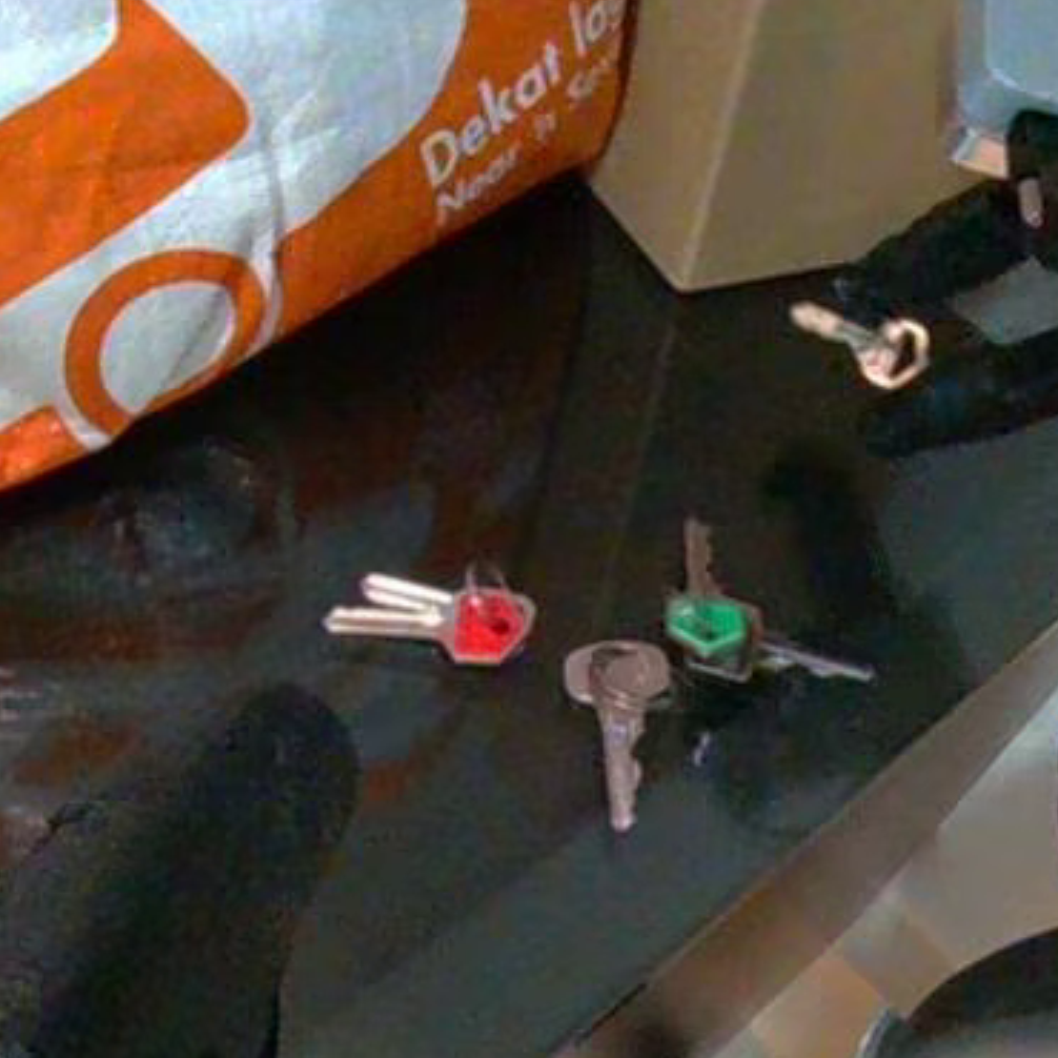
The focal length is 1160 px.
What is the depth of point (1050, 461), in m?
0.387
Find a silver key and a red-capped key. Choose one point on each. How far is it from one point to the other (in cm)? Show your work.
Silver key: at (621, 679), depth ~ 29.6 cm
Red-capped key: at (481, 621), depth ~ 30.0 cm
Gap across the image ~ 3.9 cm
Depth gap = 30.0 - 29.6 = 0.4 cm
Straight-line distance = sqrt(gap across the image**2 + depth gap**2) = sqrt(3.9**2 + 0.4**2) = 3.9 cm
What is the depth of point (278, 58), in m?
0.270
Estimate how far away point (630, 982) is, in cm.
26.3
